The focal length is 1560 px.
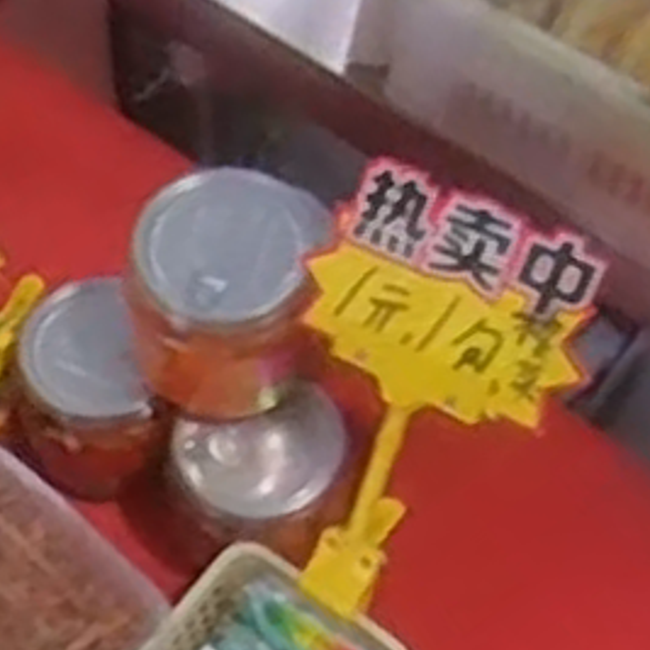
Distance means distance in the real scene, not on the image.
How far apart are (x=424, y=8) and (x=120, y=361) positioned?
282 mm

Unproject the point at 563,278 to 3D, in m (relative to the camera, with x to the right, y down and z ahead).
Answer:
(0.115, -0.022, 0.772)

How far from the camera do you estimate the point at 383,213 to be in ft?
2.668

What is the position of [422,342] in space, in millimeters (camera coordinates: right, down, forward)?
(49, 9, 803)

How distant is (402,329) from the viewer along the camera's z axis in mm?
808

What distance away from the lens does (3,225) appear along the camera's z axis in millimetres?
1181

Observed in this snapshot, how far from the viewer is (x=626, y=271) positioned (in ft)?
3.345

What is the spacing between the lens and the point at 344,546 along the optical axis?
33.92 inches

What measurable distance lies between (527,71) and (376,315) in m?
0.209

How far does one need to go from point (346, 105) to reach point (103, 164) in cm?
22.0

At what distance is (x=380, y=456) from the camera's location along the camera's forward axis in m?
0.825

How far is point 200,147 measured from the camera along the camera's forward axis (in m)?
1.357

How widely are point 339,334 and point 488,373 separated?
0.083m

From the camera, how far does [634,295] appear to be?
1.035 meters

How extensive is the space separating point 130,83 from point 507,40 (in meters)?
0.499

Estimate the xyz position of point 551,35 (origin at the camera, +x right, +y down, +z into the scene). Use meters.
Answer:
(0.129, -0.166, 0.932)

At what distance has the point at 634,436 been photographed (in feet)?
5.490
